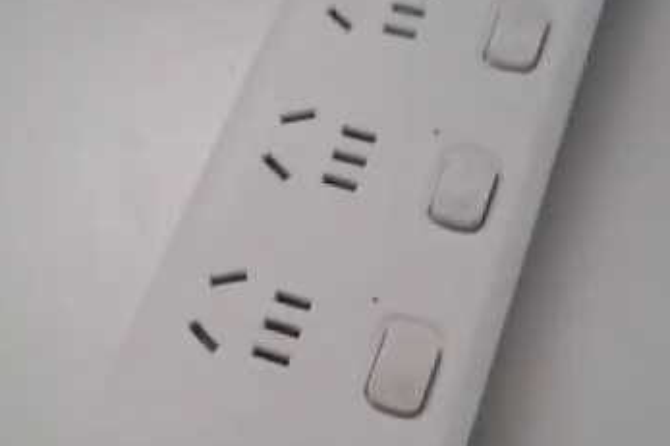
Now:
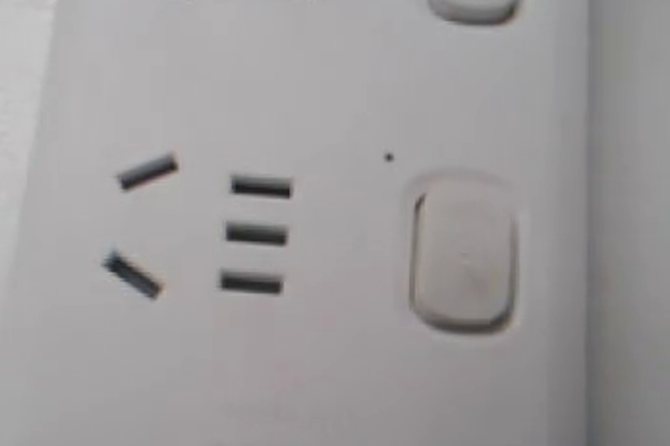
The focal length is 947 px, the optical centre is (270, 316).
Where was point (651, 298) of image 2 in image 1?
[613, 422]
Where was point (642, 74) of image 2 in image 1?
[634, 266]
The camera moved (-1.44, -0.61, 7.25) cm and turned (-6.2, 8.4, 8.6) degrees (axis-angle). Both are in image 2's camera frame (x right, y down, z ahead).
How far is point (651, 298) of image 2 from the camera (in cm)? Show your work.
In image 1: (613, 422)
Lens distortion: small
Corrected for the turn = (613, 422) rotated by (6.2, -8.4, -8.6) degrees = (466, 277)
Parallax in x = 466 - 651 = -185 px
Pixels from centre = 466 - 270 = 196 px
Depth = (focal length * move right - pixels from centre * move ahead) / parallax = (947 * (-1.44) - 196 * 7.25) / (-185) = (-1363.68 - 1421) / (-185) = -2784.68 / (-185) = 15.1 cm
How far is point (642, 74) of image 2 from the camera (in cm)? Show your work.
In image 1: (634, 266)
Lens distortion: small
Corrected for the turn = (634, 266) rotated by (6.2, -8.4, -8.6) degrees = (468, 124)
Parallax in x = 468 - 642 = -174 px
Pixels from centre = 468 - 270 = 198 px
Depth = (focal length * move right - pixels from centre * move ahead) / parallax = (947 * (-1.44) - 198 * 7.25) / (-174) = (-1363.68 - 1435.5) / (-174) = -2799.18 / (-174) = 16.1 cm
